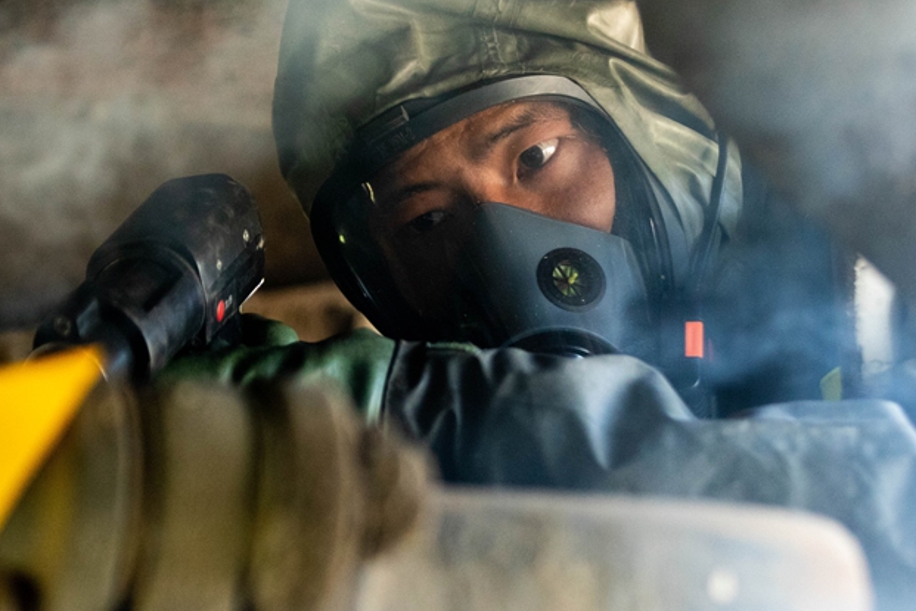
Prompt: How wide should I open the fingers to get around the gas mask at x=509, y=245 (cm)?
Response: 21.1 cm

